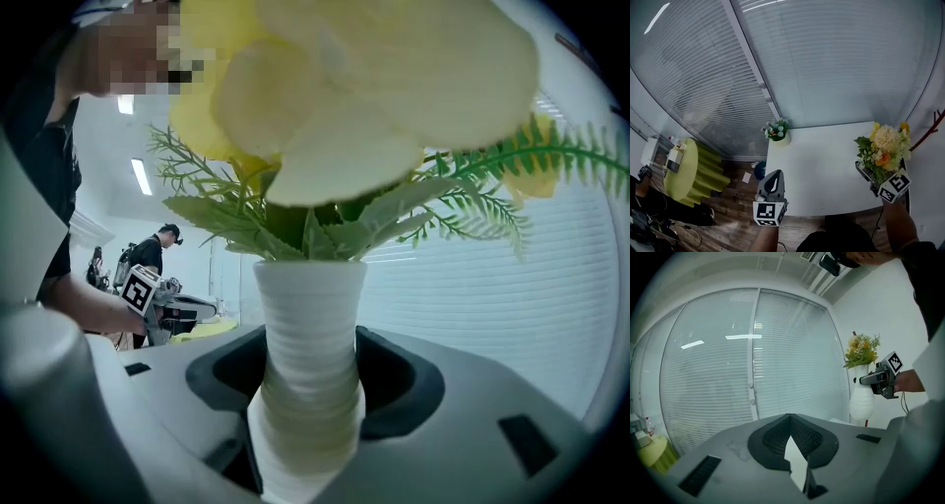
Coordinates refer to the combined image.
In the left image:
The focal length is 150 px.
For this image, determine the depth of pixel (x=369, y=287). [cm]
45.4 centimetres
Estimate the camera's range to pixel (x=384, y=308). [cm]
41.0 centimetres
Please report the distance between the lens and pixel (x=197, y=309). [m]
0.239 metres
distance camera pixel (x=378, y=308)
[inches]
16.7 inches
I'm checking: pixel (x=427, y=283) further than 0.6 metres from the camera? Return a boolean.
false
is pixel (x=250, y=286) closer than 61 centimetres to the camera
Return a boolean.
false
